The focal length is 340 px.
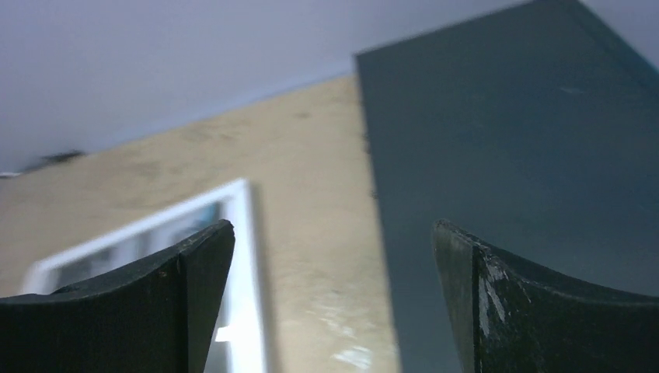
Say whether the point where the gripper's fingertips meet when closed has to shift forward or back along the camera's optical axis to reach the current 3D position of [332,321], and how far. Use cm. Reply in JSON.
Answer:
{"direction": "forward", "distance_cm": 16.5}

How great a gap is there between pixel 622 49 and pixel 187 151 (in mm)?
575

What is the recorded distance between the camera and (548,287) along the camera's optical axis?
75mm

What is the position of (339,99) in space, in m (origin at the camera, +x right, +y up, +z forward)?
(0.005, 0.137, 0.501)

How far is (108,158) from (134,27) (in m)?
0.239

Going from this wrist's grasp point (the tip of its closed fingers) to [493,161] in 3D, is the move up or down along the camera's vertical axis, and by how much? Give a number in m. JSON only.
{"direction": "up", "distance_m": 0.044}

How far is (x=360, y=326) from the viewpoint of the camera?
0.999 ft

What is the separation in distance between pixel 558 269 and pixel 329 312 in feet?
0.638

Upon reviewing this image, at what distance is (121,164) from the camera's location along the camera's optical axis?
57.7 centimetres

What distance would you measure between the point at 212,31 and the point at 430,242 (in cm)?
44.5

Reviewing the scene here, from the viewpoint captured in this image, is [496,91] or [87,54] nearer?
[496,91]

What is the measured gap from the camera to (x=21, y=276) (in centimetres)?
48.7

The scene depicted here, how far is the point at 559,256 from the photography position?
0.830 feet

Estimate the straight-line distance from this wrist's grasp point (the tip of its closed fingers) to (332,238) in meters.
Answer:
0.220

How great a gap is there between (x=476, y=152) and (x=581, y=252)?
4.86 inches

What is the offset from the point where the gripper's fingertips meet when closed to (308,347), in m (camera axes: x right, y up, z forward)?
(-0.023, -0.127, 0.158)

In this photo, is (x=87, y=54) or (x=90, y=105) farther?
(x=90, y=105)

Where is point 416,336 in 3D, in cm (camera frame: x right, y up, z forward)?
(6.0, -10.8, 25.1)

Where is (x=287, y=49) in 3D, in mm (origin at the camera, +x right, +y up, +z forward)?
(-77, 226, 530)

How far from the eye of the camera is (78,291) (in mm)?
71

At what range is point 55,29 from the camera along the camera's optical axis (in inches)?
19.49

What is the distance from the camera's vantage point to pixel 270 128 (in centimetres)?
51.1

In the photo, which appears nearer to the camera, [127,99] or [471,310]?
[471,310]

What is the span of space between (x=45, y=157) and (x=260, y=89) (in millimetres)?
491

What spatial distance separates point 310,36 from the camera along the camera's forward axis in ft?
1.686

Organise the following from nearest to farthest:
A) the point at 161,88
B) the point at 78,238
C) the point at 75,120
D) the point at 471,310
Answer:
the point at 471,310, the point at 78,238, the point at 161,88, the point at 75,120

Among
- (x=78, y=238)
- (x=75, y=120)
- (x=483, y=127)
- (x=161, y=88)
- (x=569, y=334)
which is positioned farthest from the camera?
(x=75, y=120)
